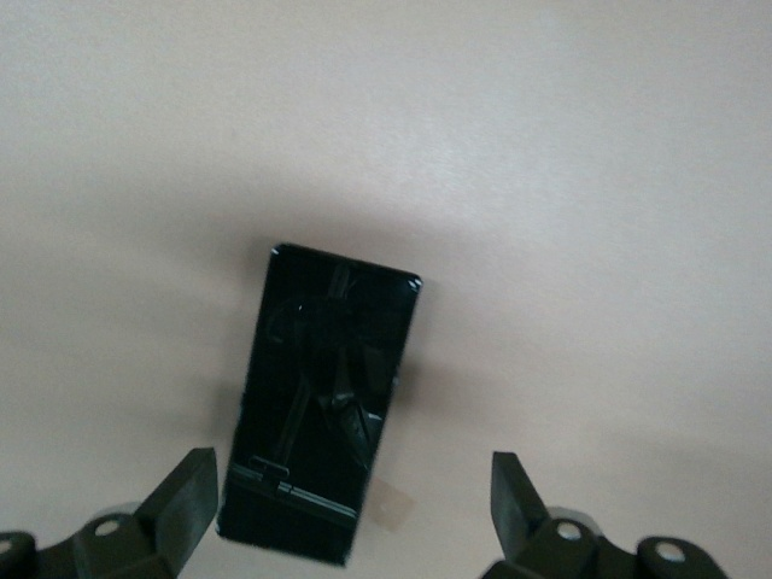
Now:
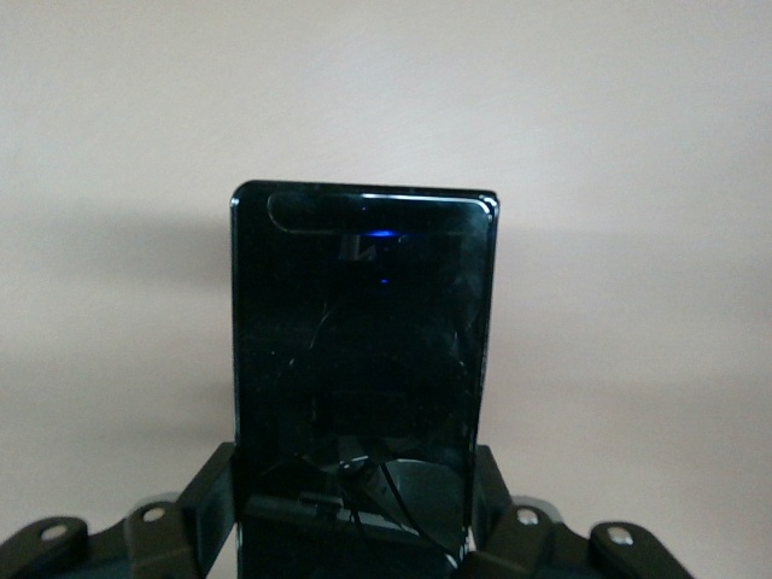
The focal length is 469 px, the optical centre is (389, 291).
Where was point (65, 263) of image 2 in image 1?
[193, 188]
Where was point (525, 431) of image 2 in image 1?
[586, 459]
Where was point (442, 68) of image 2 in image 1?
[610, 93]
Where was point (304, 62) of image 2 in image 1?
[481, 52]
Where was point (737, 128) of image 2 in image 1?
out of view
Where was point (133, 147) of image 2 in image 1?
[292, 92]
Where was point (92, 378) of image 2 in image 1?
[186, 306]
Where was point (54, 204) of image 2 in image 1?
[200, 128]
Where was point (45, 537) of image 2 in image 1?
on the gripper
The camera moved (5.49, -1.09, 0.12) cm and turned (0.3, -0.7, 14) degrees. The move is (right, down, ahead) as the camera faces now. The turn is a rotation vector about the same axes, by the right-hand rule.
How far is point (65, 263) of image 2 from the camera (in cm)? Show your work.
Match in image 1: (193, 188)
Lens distortion: small
Without the rotation = (193, 188) rotated by (-0.3, 0.7, -14) degrees = (181, 241)
Disparity in x = 181 - 65 = 116 px
Pixels from centre = 181 - 389 = -208 px
Depth = (focal length · move right - pixels from centre · move ahead) / disparity = (469 · 5.49 - (-208) · 0.12) / 116 = (2574.81 - (-24.96)) / 116 = 2599.77 / 116 = 22.4 cm
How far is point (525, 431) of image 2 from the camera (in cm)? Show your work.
Match in image 1: (586, 459)
Lens distortion: small
Without the rotation = (586, 459) rotated by (-0.3, 0.7, -14) degrees = (628, 409)
Disparity in x = 628 - 525 = 103 px
Pixels from centre = 628 - 389 = 239 px
Depth = (focal length · move right - pixels from centre · move ahead) / disparity = (469 · 5.49 - 239 · 0.12) / 103 = (2574.81 - 28.68) / 103 = 2546.13 / 103 = 24.7 cm
